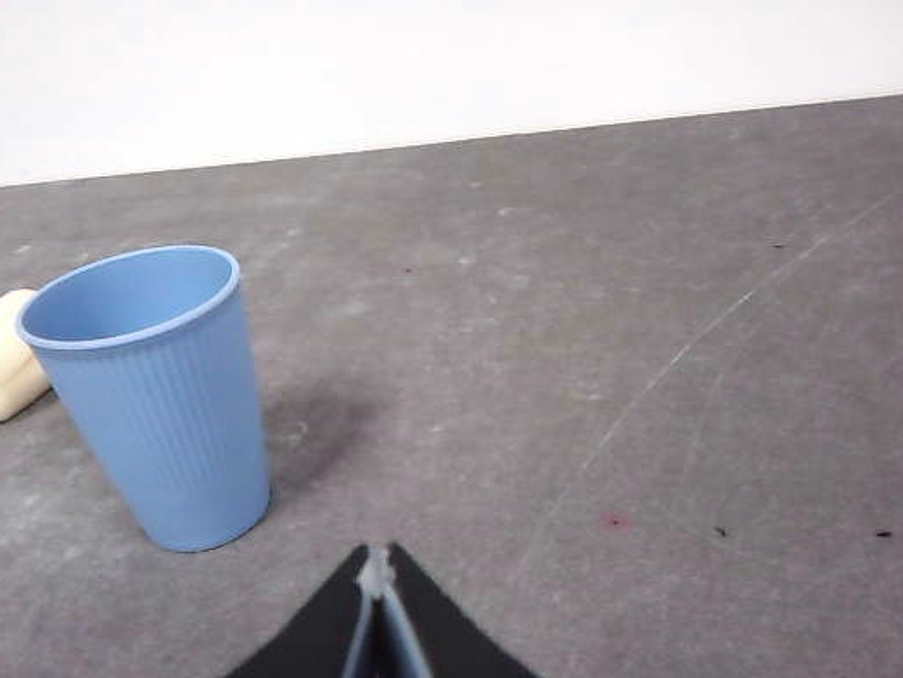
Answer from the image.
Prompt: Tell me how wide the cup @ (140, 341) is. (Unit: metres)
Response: 0.066

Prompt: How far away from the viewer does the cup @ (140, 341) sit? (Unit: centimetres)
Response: 24.1

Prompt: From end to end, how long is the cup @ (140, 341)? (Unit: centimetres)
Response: 11.8

